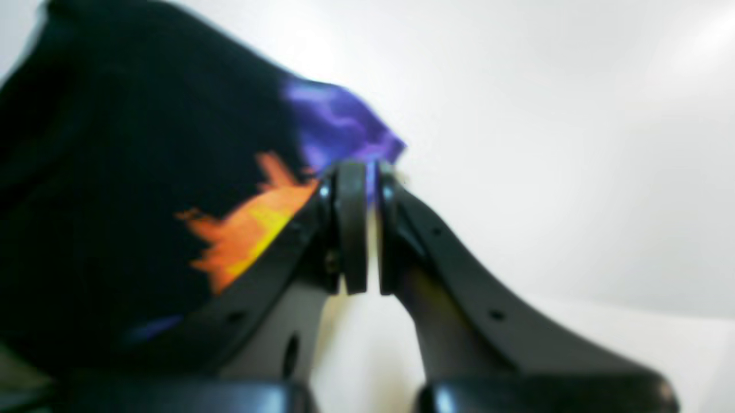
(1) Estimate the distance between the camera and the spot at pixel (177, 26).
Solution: About 203 mm
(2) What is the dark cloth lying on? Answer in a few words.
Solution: A white surface
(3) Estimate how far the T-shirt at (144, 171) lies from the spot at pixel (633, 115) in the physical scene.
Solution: About 342 mm
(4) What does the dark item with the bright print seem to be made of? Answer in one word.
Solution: Fabric
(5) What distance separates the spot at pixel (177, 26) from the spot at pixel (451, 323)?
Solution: About 244 mm
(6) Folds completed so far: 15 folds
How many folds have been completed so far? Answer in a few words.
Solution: 15 folds
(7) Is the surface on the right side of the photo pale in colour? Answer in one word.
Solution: Yes
